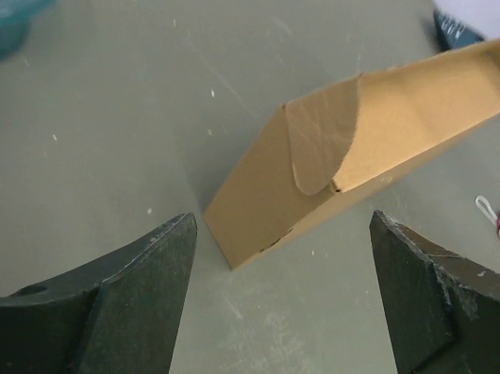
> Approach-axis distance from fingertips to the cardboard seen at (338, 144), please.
2.1 inches
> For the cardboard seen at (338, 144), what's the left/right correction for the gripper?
right by 1.1 inches
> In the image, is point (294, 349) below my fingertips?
yes
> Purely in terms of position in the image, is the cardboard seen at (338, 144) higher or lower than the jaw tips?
higher
